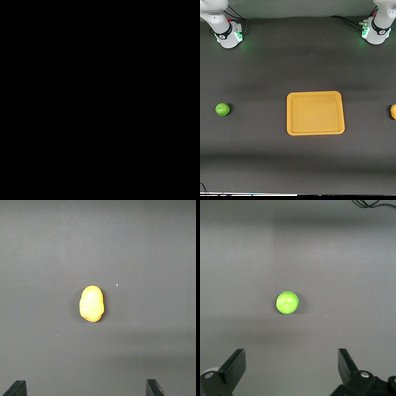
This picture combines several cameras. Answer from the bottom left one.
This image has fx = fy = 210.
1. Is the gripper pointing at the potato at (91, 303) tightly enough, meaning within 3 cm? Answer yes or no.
no
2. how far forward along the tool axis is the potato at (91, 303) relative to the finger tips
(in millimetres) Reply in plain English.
The gripper's remaining advance to be level with the potato at (91, 303) is 355 mm.
